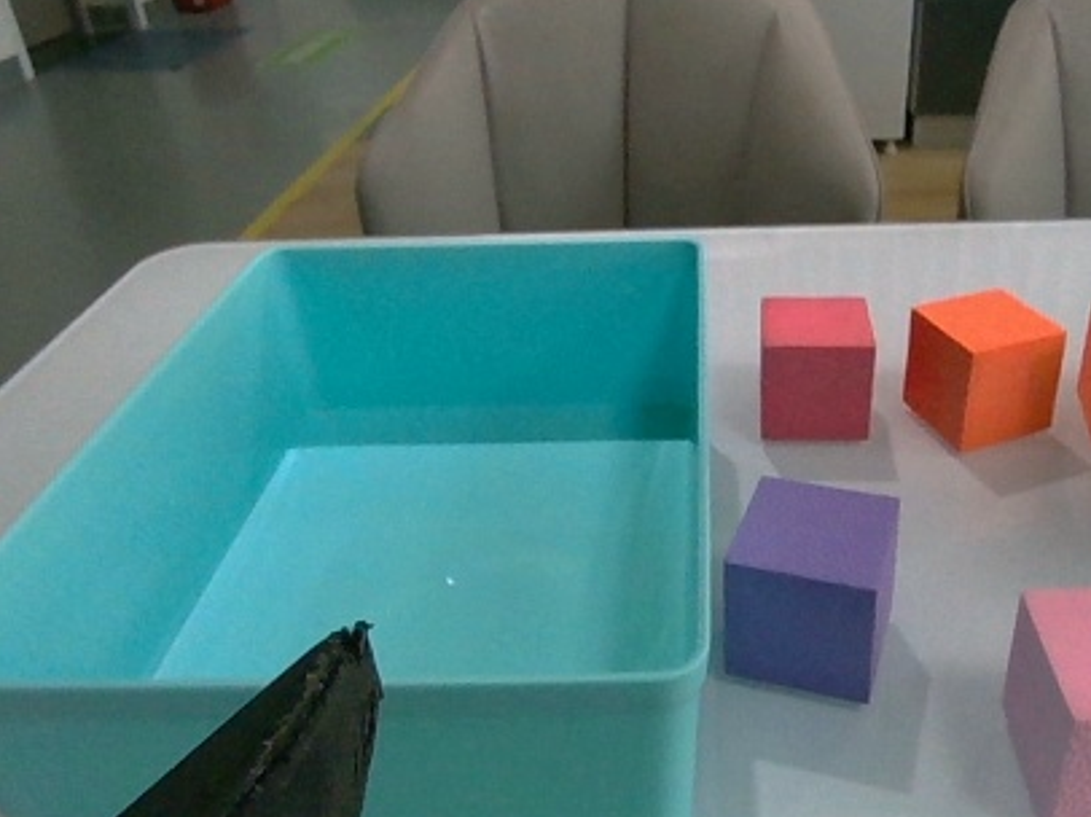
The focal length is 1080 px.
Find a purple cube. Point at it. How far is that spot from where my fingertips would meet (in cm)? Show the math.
Where the fingertips would meet: pixel (779, 615), depth: about 10.2 cm
Purple cube: pixel (807, 587), depth: about 39.0 cm
Forward = object depth - fingertip depth = 39.0 - 10.2 = 28.8 cm
Right of the fingertips: about 3.5 cm
Down from the fingertips: about 5.0 cm
Straight-line distance = sqrt(forward^2 + right^2 + down^2) = sqrt(28.8^2 + 3.5^2 + 5.0^2) = 29.4 cm
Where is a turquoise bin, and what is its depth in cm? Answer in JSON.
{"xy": [436, 442], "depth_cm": 58.3}
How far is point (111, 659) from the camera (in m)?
0.40
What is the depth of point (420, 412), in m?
0.60
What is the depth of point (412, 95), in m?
1.00
